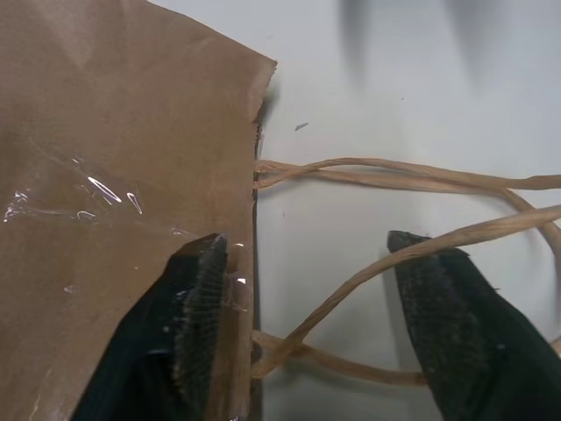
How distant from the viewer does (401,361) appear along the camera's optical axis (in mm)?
93

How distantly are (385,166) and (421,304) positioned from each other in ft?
0.187

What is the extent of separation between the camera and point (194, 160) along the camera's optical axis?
123 mm

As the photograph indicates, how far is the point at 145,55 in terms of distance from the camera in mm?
130

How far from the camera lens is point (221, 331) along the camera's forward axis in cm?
10.4

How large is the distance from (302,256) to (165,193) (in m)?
0.051

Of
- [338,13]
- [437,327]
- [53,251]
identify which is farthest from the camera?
[338,13]

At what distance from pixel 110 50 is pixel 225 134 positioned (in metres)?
0.053

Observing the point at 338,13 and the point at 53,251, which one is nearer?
the point at 53,251

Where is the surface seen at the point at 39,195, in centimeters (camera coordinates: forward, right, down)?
(10.6, -7.5, -0.5)

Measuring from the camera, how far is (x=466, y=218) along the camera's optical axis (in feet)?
0.359

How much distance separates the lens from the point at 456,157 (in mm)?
120

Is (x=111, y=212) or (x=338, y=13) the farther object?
(x=338, y=13)

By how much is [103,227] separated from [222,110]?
0.059m

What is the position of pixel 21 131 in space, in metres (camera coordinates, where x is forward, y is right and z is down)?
(0.111, -0.083, -0.026)

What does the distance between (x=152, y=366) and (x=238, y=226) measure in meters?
0.064

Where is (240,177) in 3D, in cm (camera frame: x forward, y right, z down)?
(12.7, -1.4, -1.2)

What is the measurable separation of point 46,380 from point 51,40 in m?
0.112

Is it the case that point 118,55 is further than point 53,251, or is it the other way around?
point 118,55

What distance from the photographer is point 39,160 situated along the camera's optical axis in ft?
0.354

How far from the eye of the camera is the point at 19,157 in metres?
0.107

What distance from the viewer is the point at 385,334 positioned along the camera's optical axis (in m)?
0.098

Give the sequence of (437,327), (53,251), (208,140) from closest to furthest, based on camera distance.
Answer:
(437,327), (53,251), (208,140)
